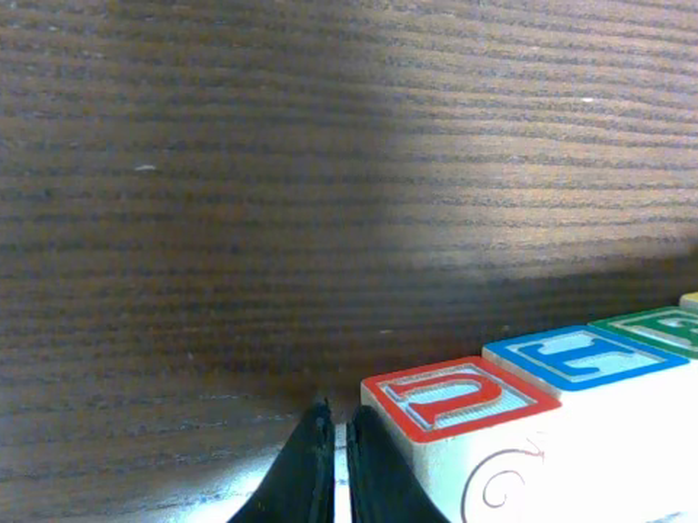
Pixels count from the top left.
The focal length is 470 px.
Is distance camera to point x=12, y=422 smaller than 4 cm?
no

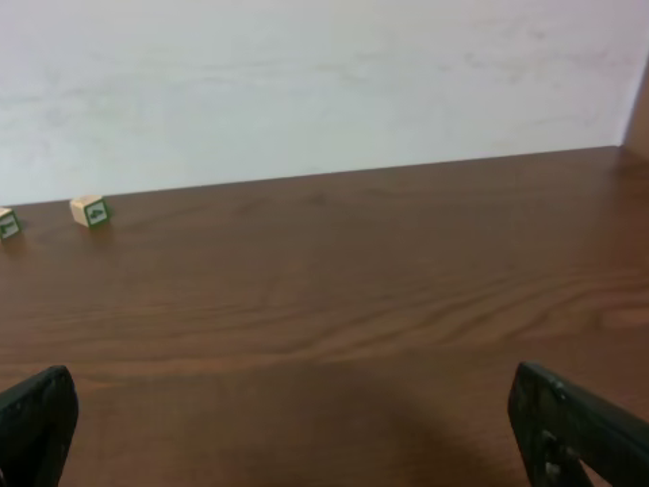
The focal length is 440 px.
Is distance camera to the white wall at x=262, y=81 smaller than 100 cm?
yes

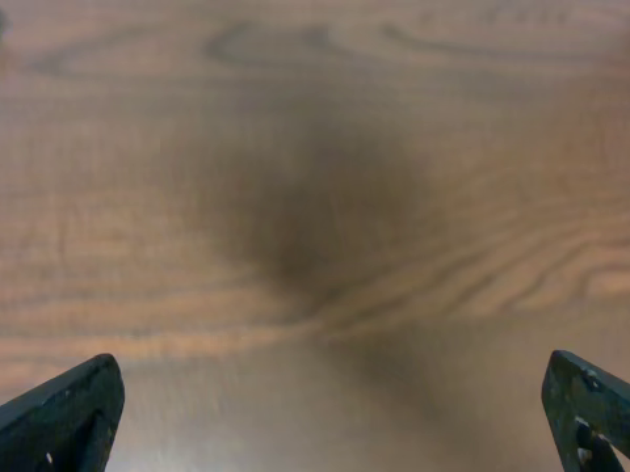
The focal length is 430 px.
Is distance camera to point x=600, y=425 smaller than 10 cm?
yes

